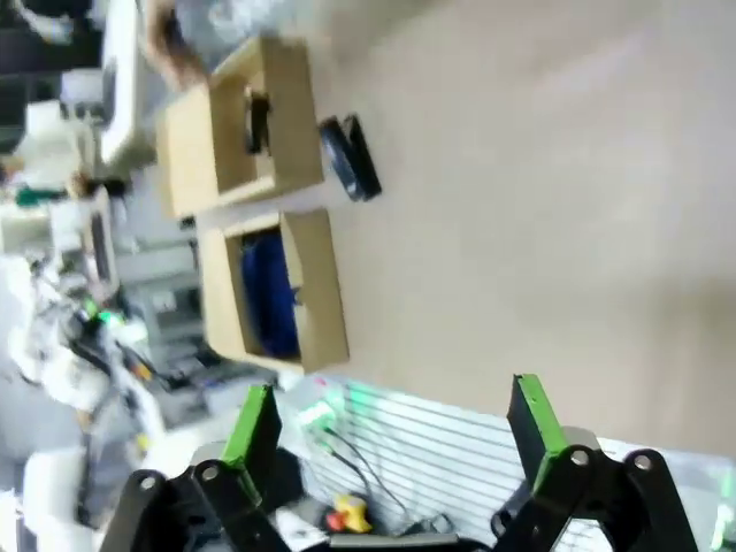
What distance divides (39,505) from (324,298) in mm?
703

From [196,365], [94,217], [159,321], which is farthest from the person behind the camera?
[196,365]

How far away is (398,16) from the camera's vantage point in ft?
1.512

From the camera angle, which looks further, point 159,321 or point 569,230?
point 159,321

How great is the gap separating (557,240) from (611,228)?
58 mm

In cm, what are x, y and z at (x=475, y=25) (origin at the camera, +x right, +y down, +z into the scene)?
(11.9, -28.7, 39.2)

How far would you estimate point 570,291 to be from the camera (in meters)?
0.385

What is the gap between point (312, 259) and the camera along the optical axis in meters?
0.594

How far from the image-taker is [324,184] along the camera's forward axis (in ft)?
2.010

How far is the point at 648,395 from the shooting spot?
0.338 m

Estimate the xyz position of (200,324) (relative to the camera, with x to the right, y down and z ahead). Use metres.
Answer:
(-0.979, 0.234, 2.314)

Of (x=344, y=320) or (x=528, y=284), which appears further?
(x=344, y=320)

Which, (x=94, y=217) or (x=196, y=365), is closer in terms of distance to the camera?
(x=94, y=217)

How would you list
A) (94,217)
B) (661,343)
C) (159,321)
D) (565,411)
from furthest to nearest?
(159,321), (94,217), (565,411), (661,343)

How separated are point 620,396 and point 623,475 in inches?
13.44

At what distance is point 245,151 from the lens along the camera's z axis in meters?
0.719

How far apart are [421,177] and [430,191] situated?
2.2cm

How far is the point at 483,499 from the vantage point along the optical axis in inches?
26.57

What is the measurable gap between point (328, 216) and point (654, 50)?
1.592 ft

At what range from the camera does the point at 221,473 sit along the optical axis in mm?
91

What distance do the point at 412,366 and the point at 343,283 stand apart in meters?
0.162

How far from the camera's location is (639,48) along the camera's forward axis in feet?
0.917

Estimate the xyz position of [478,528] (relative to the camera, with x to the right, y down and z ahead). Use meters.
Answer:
(0.212, 0.465, 0.688)
